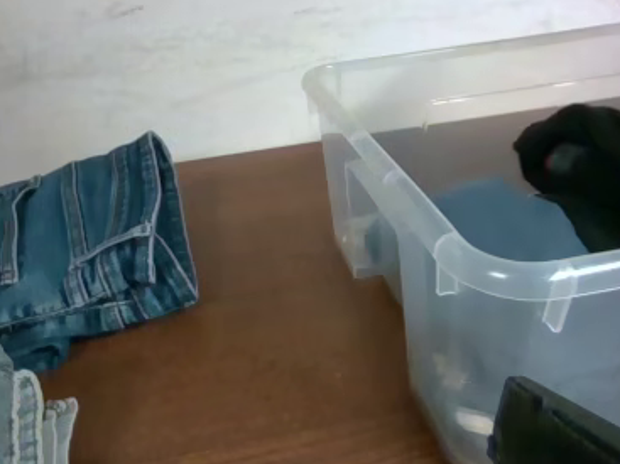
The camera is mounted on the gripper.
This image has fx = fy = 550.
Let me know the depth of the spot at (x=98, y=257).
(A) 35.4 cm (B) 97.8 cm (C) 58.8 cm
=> A
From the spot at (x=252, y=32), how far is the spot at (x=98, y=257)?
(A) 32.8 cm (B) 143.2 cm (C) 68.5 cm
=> A
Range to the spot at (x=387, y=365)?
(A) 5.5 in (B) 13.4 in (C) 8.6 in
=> B
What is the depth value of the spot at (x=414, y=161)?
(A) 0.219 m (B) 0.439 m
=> B
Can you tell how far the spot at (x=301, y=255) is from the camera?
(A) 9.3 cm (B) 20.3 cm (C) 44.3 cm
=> C
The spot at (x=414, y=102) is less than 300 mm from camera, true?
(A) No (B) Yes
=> A
